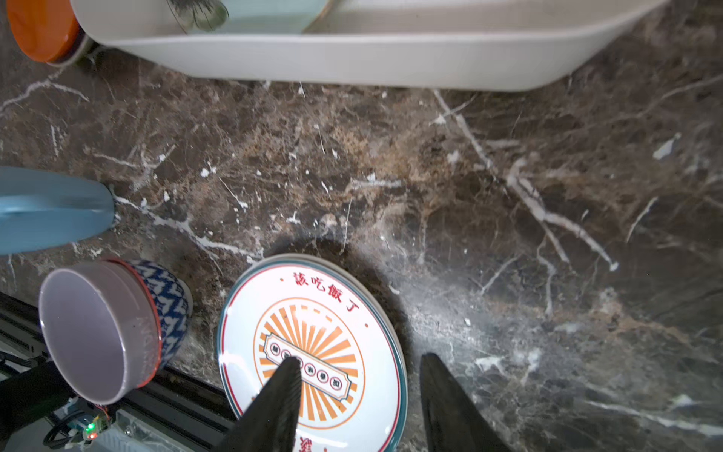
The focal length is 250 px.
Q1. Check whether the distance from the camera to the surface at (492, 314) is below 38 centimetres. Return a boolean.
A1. True

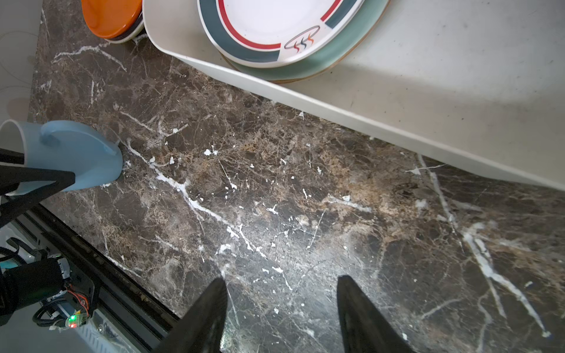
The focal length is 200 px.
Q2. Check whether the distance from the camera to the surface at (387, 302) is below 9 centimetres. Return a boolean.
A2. False

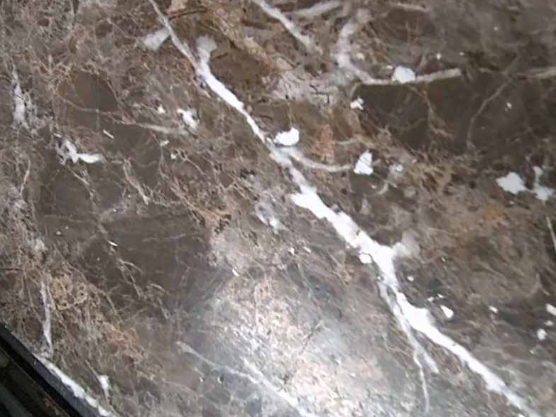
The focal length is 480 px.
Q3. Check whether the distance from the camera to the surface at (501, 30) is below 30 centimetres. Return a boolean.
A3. True

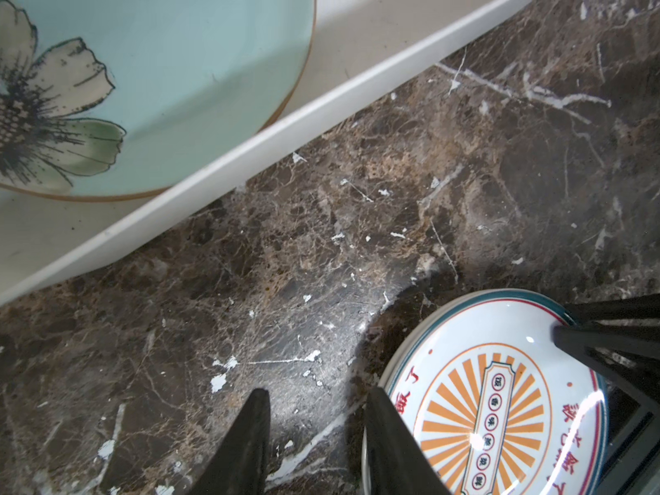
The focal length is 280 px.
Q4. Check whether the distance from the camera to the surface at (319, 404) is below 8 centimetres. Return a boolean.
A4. False

